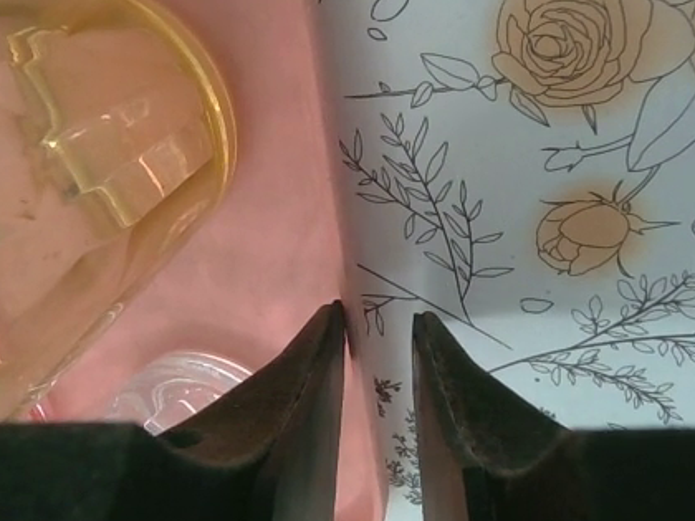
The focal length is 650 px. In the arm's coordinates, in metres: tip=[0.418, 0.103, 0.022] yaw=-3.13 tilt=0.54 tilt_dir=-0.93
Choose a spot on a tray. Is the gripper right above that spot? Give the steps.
Tray: pixel (265, 43)
Spot straight below the gripper: (389, 305)
Gap right in the picture ≈ -0.025 m
Gap up in the picture ≈ 0.060 m
Picture right, in the arm's axes = (cos(yaw), sin(yaw)) = (cos(-3.13), sin(-3.13)) = (-1.000, -0.012)
Picture up, in the arm's axes = (-sin(yaw), cos(yaw)) = (0.012, -1.000)
Move = gap right × picture right + gap up × picture up = -0.025 × (-1.000, -0.012) + 0.060 × (0.012, -1.000) = (0.026, -0.060) m
Goal = tip + move = (0.418, 0.103) + (0.026, -0.060) = (0.444, 0.043) m
Length of the move = √(0.026² + (-0.060)²) = 0.065 m
Lined up (within 0.02 m)? 0.065 ≥ 0.02, so no
